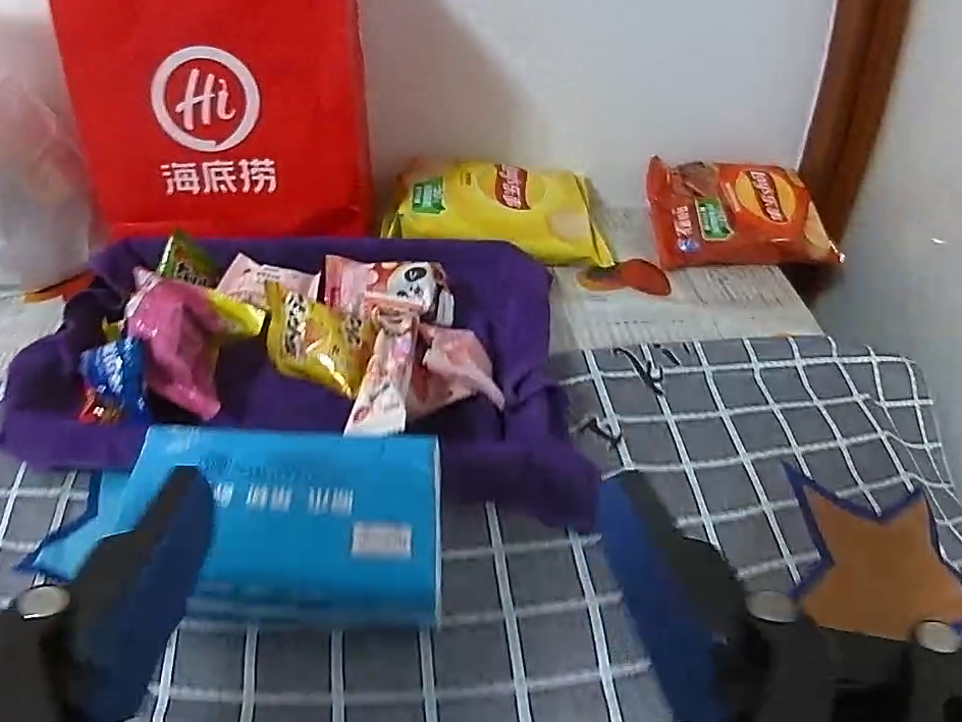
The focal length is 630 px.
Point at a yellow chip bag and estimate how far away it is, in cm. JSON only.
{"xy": [472, 201], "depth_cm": 51.1}
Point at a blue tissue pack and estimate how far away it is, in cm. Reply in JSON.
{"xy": [324, 522], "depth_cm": 26.6}
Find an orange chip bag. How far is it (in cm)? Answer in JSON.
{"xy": [709, 210], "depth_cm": 51.2}
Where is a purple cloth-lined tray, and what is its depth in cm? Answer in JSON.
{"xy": [511, 458], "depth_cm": 32.3}
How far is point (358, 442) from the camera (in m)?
0.301
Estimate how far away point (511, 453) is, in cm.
32.3
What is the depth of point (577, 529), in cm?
32.1
